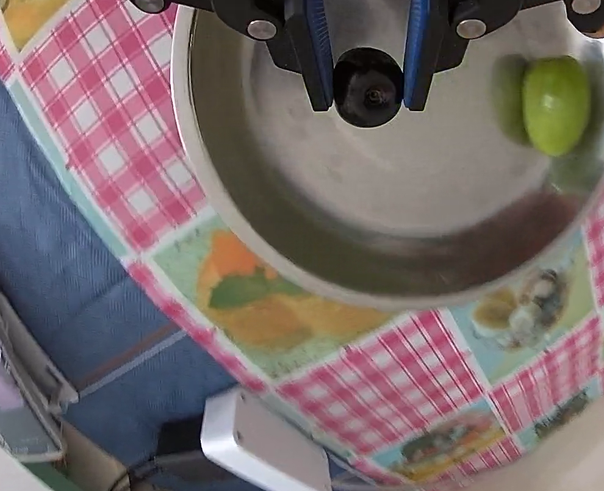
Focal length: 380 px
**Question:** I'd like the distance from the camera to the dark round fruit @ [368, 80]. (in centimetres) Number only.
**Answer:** 10.8

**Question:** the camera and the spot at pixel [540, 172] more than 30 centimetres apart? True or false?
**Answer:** False

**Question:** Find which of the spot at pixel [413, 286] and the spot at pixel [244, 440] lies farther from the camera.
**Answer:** spot at pixel [244, 440]

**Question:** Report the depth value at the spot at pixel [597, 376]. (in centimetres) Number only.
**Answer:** 30.4

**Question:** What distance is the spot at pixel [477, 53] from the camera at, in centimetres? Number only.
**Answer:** 15.4

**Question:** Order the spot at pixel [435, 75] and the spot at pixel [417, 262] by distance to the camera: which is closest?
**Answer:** spot at pixel [435, 75]

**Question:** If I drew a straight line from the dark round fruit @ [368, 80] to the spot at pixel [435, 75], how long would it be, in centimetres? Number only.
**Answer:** 7.4

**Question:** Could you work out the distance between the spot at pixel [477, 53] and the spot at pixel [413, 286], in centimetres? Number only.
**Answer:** 12.4

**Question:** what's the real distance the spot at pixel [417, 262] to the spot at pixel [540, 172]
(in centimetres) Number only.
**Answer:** 9.1

